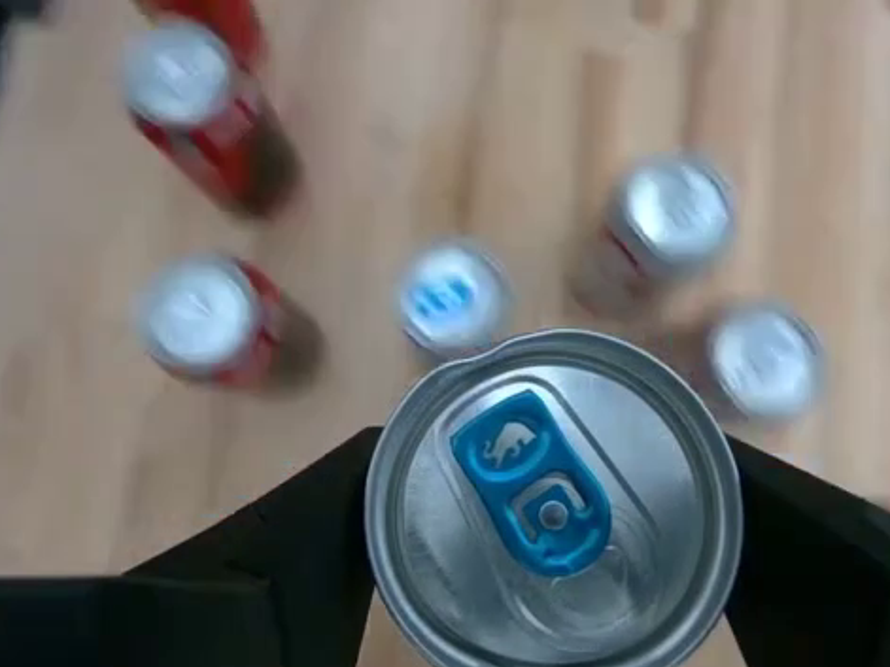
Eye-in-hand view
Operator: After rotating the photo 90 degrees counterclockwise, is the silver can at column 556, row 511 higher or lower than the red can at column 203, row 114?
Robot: higher
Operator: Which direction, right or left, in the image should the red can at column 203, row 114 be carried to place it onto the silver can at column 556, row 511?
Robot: right
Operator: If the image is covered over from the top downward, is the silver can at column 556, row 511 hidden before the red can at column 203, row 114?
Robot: no
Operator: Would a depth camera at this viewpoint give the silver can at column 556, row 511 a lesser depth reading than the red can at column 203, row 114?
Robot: yes
